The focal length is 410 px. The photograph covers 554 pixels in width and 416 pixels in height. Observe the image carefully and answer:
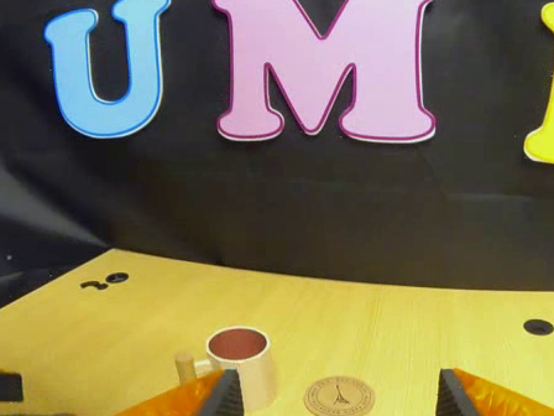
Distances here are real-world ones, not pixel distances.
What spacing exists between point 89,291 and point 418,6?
832 millimetres

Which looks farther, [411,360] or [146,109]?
[146,109]

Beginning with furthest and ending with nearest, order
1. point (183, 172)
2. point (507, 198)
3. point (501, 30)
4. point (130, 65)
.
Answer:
1. point (183, 172)
2. point (130, 65)
3. point (507, 198)
4. point (501, 30)

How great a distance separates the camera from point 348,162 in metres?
0.64

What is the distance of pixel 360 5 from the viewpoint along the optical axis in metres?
0.52

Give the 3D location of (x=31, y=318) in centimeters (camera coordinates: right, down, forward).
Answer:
(-46.3, 22.9, 61.2)

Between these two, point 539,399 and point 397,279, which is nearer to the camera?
point 539,399

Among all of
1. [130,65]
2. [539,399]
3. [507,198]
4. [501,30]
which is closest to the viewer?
[539,399]

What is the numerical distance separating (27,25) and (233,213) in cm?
68.6

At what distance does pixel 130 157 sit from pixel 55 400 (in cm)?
53.2

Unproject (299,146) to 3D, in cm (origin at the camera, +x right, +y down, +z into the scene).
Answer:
(3.7, -11.5, 65.4)

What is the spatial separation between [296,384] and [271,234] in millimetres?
354

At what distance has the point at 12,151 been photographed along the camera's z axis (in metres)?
0.86

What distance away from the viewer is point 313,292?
0.72 meters

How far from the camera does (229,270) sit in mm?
846

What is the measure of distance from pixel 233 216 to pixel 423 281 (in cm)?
39.3

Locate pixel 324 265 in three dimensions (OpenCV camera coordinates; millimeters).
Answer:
(91, 127, 761)

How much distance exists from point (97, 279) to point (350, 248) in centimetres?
54.5

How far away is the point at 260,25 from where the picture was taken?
571 millimetres

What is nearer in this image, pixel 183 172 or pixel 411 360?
pixel 411 360

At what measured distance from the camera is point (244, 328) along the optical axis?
1.500ft

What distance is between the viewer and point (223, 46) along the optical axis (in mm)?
605

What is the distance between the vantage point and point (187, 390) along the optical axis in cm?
12.8
